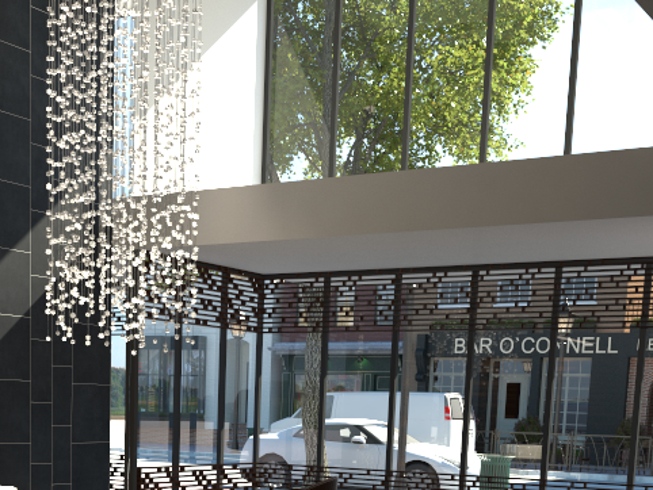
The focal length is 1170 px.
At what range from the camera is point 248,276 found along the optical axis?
1351 cm

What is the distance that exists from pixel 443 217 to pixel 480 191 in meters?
0.36

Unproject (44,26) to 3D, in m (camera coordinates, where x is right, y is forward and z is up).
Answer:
(-2.48, 11.06, 1.84)

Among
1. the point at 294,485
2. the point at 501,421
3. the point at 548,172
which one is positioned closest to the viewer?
the point at 548,172

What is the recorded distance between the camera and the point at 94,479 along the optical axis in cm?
1115

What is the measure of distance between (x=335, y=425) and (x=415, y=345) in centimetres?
127

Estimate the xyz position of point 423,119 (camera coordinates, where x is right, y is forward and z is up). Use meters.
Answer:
(0.98, 13.15, 1.21)

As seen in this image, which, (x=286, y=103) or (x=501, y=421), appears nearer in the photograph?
(x=501, y=421)

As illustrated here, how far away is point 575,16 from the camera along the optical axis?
12477mm

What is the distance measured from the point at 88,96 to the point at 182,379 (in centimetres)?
344

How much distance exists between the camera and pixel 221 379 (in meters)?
13.1

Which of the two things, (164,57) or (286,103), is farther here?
(286,103)

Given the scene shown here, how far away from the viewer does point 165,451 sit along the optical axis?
1217cm

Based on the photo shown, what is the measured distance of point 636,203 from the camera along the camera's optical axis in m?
9.54

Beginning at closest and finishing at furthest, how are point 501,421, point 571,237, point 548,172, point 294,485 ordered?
point 548,172 < point 571,237 < point 501,421 < point 294,485

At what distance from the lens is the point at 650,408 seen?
11.5 metres

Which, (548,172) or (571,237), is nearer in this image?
(548,172)

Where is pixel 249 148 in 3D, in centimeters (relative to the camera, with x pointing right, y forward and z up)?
(-86, 1386, 102)

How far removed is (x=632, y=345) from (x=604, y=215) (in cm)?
250

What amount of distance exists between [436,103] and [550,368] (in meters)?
3.01

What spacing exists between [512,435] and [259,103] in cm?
474

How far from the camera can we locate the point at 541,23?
41.6 feet

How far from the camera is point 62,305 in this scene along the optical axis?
976 centimetres
